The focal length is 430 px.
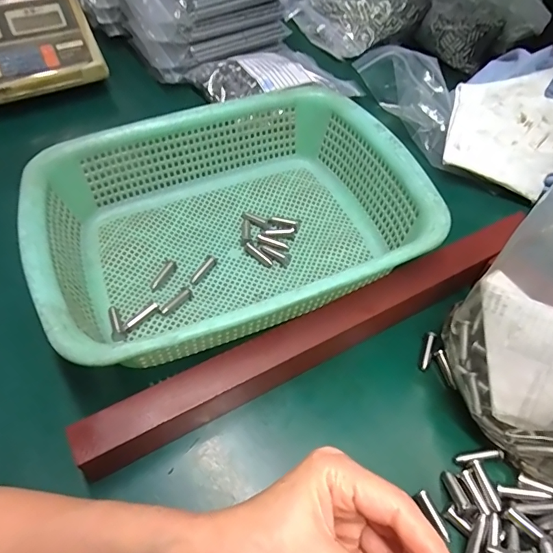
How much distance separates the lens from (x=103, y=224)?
0.39 metres

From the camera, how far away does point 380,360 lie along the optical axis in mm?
338

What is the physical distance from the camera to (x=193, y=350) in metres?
0.31

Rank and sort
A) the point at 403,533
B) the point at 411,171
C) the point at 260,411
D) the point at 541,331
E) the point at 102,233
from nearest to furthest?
the point at 403,533 < the point at 541,331 < the point at 260,411 < the point at 411,171 < the point at 102,233

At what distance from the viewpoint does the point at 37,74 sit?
1.581 feet

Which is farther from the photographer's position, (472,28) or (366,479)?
(472,28)

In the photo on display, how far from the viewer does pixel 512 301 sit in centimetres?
27.9

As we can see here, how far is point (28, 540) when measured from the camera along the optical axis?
20.4 centimetres

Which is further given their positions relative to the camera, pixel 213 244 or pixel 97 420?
pixel 213 244

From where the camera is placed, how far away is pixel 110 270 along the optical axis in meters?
0.37

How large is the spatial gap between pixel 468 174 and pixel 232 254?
265mm

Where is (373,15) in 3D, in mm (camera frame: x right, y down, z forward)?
(135, -363, 603)

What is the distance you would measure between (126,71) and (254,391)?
0.49m

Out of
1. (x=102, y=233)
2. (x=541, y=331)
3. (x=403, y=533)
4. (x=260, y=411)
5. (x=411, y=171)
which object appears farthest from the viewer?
(x=102, y=233)

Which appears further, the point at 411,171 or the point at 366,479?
the point at 411,171

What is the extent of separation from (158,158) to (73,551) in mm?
308

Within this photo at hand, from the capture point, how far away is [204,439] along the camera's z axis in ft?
0.97

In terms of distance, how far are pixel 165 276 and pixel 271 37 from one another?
39.9cm

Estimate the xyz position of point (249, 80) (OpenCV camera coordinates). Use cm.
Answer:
(-3.2, -23.3, 51.1)

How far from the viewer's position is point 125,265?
37.5 centimetres

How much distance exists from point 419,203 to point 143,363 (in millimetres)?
240

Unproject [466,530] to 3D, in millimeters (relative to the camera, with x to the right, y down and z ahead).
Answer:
(115, 153, 263)

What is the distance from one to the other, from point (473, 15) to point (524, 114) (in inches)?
8.19
